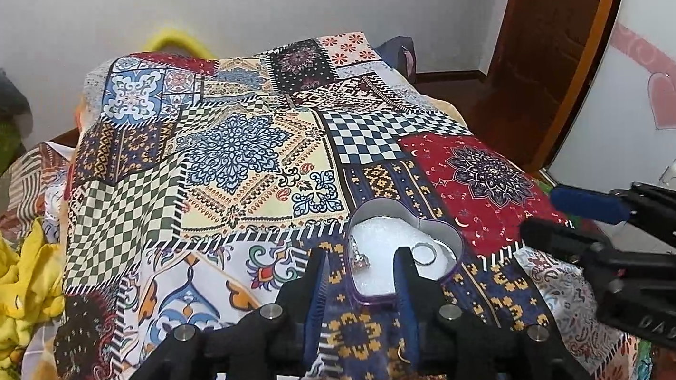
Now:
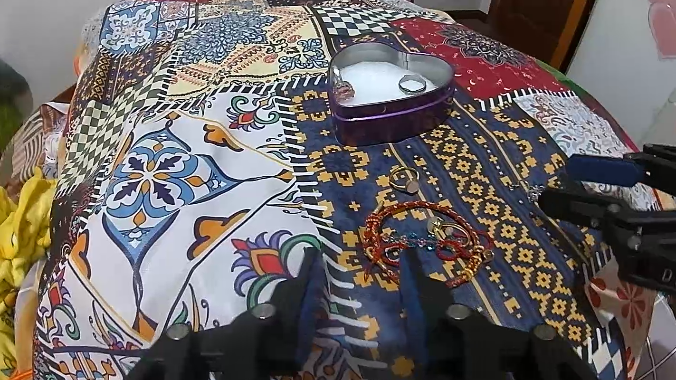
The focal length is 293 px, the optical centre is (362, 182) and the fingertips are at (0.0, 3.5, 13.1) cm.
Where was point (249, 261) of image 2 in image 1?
out of view
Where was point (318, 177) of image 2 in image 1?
[338, 352]
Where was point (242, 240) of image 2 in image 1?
out of view
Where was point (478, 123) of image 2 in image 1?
[478, 289]
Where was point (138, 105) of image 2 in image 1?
[153, 236]
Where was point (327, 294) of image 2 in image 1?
out of view
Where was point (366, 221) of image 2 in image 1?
out of view
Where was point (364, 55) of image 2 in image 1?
[378, 212]
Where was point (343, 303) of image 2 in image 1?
out of view
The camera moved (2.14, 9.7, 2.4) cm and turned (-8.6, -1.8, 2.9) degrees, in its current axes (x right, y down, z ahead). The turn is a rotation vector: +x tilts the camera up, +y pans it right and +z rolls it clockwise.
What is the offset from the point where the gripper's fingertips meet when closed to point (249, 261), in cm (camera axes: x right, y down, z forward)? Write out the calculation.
In image 1: out of view, so can't triangulate
Estimated depth ≈ 11.9 cm
Right of the camera ≈ -5.0 cm
Down from the camera ≈ 3.5 cm
Offset = (right, down, depth) - fingertips = (-5.0, 3.5, 11.9) - (0.0, 3.5, 13.1) = (-5.0, 0.0, -1.2) cm
Is that point where the fingertips would close? maybe
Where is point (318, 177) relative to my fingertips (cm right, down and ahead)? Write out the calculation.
In image 1: (338, 352)
Lens distortion: too large to triangulate
Estimated depth ≈ 17.9 cm
Right of the camera = (x - centre x) * depth / focal length = (318 - 362) * 17.9 / 293 = -2.7 cm
Down from the camera = (y - centre y) * depth / focal length = (177 - 182) * 17.9 / 293 = -0.3 cm
Offset = (right, down, depth) - fingertips = (-2.7, -0.3, 17.9) - (0.0, 3.5, 13.1) = (-2.7, -3.8, 4.8) cm
Is that point where the fingertips would close? no
